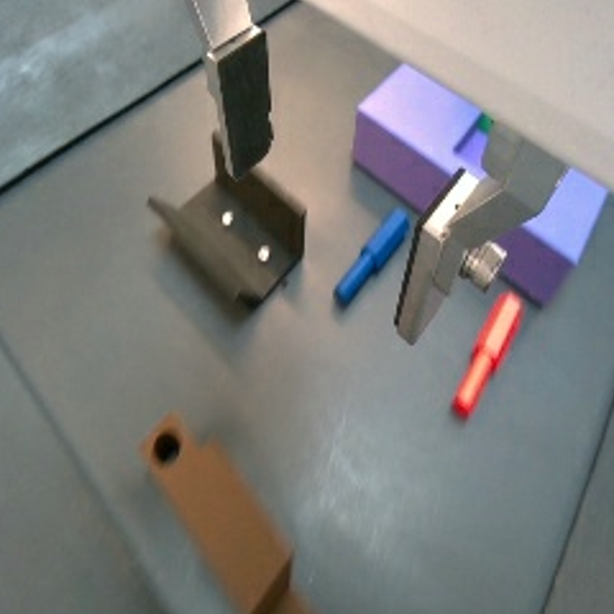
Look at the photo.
Along the camera's viewing axis, the spot at pixel (x=14, y=402) is 0.289 meters out.
In this image, the depth of the spot at pixel (x=257, y=159) is roughly 0.168 meters.
In this photo, of the spot at pixel (x=561, y=211) and the spot at pixel (x=420, y=111), the one closer to the camera is the spot at pixel (x=561, y=211).
Seen from the camera, of the spot at pixel (x=535, y=167) and the spot at pixel (x=108, y=303) the further one is the spot at pixel (x=108, y=303).
The depth of the spot at pixel (x=605, y=346) is 0.365 meters.
The spot at pixel (x=605, y=346) and the spot at pixel (x=14, y=402) sit about 0.496 meters from each other.
